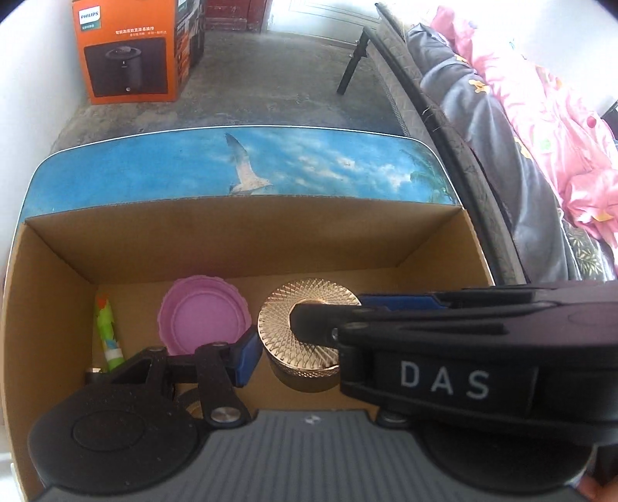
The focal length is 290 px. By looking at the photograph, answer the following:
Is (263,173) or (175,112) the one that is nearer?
(263,173)

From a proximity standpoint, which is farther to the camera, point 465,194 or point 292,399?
point 465,194

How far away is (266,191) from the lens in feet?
0.993

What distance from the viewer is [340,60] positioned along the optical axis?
4.465ft

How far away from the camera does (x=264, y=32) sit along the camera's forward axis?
1314mm

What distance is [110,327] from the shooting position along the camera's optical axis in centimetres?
18.7

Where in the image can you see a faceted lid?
(275, 328)

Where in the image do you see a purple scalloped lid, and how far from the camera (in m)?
(201, 317), 0.214 m

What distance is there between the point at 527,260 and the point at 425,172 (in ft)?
0.695

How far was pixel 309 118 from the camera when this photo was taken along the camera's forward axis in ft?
3.531

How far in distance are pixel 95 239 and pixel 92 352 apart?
104mm

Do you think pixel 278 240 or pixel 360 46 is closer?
pixel 278 240

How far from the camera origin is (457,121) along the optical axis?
475 millimetres

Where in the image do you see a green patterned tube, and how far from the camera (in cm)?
(108, 328), 18.6 cm

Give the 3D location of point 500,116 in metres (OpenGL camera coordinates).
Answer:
(0.383, 0.301, -0.433)

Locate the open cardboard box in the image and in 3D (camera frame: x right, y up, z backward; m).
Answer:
(247, 239), at (-0.044, 0.017, -0.196)

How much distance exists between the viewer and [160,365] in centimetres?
8.2

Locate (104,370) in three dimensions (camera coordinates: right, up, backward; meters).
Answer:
(-0.165, -0.085, -0.175)

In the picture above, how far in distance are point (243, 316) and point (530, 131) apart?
683mm

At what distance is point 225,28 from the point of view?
124.7 centimetres

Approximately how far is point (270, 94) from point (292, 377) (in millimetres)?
1253
